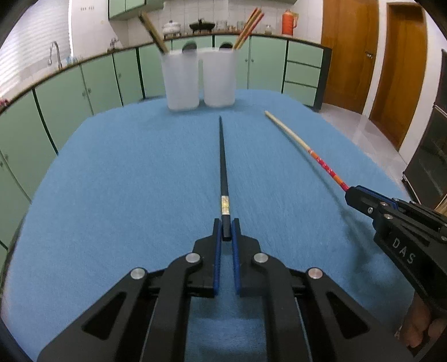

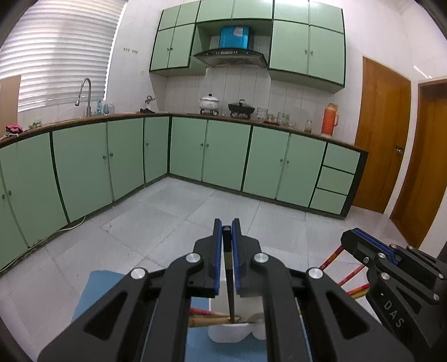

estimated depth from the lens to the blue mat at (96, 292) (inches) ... 9.3
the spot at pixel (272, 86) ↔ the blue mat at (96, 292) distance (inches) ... 92.0
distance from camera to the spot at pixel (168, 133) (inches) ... 77.3
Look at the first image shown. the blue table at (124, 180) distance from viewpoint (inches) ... 7.5
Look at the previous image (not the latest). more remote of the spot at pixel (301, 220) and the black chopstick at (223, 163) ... black chopstick at (223, 163)
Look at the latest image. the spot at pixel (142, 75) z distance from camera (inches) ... 72.0
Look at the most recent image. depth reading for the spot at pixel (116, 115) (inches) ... 48.5
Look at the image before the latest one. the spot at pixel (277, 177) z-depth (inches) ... 7.6
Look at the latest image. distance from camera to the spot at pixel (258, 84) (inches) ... 76.6
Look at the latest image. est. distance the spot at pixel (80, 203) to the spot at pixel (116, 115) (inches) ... 30.9
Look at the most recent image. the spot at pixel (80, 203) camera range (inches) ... 40.2
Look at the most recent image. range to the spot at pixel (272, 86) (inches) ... 74.6
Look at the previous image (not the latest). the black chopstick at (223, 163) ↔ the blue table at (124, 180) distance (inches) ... 4.8
